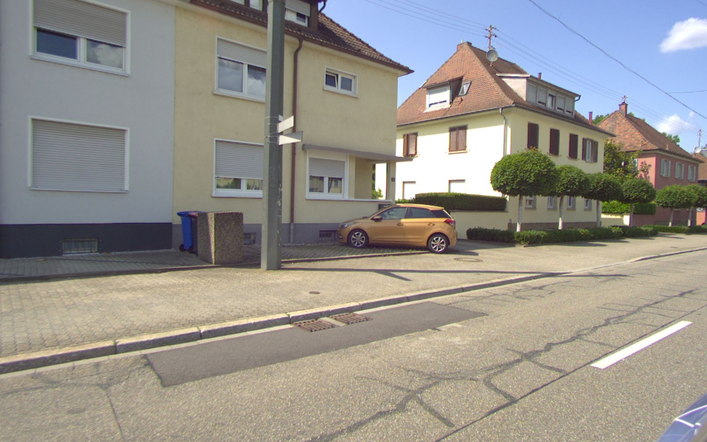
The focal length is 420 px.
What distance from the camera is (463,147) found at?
80.8 feet

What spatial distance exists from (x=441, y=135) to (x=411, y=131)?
2595 mm

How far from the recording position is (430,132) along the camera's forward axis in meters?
26.5

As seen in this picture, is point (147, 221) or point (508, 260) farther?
point (508, 260)

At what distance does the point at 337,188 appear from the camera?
15.7 meters

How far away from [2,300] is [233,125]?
25.6 feet

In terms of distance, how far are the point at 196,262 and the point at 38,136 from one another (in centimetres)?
479

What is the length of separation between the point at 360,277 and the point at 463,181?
17.8 meters

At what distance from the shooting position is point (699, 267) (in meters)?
12.2

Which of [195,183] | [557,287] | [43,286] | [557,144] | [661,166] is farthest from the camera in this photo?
[661,166]

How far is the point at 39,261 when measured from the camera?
8.84m

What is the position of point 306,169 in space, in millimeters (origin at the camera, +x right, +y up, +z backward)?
(-1582, 1674, -14284)

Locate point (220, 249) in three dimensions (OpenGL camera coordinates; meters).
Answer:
(-2.93, -0.59, -9.26)

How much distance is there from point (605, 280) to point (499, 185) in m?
9.35

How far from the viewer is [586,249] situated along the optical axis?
16.4 metres

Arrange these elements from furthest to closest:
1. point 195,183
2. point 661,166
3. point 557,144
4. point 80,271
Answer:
1. point 661,166
2. point 557,144
3. point 195,183
4. point 80,271

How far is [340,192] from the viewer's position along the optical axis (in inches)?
612

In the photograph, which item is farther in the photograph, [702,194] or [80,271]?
[702,194]

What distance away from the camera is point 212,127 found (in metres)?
12.2

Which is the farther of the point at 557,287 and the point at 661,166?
the point at 661,166

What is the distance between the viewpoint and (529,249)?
1583 centimetres

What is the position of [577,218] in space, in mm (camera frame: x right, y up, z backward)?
(14434, 203, -27323)

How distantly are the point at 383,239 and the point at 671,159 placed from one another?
37239 mm
